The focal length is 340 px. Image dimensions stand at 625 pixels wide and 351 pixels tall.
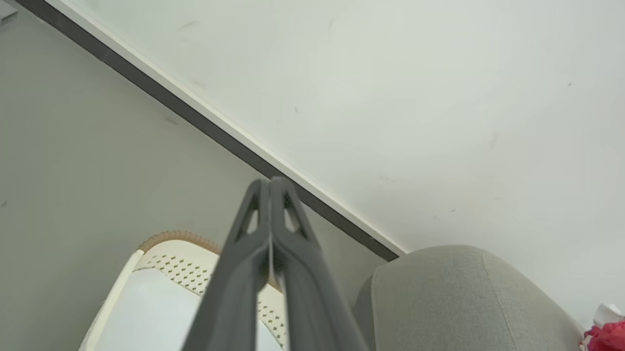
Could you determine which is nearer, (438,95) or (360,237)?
(438,95)

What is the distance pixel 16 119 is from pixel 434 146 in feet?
2.665

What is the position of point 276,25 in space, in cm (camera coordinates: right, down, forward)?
(-6.7, -28.4, 62.1)

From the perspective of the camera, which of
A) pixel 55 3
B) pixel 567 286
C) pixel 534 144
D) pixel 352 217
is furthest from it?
pixel 567 286

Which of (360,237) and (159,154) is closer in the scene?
(159,154)

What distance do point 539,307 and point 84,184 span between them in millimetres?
791

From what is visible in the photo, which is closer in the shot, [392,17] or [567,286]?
[392,17]

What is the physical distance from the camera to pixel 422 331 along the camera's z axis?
603mm

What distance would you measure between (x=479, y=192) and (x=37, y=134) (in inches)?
36.92

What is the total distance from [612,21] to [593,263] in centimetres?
70.3

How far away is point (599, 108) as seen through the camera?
718mm

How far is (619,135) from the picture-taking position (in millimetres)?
756

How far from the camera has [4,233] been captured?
39.3 cm

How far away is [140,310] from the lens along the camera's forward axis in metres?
0.424

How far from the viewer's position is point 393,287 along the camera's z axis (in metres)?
0.700

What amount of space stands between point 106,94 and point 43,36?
166 millimetres

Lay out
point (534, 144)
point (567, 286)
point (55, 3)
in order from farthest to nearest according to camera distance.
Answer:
point (567, 286), point (534, 144), point (55, 3)

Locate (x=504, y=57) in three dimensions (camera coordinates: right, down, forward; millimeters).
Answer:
(349, -217, 658)

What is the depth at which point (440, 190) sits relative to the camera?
87.8 centimetres

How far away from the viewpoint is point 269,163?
83.2 cm

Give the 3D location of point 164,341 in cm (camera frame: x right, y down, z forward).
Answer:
(-19.6, 22.2, 43.1)

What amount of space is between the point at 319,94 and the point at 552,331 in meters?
0.575

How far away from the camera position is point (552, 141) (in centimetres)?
77.2
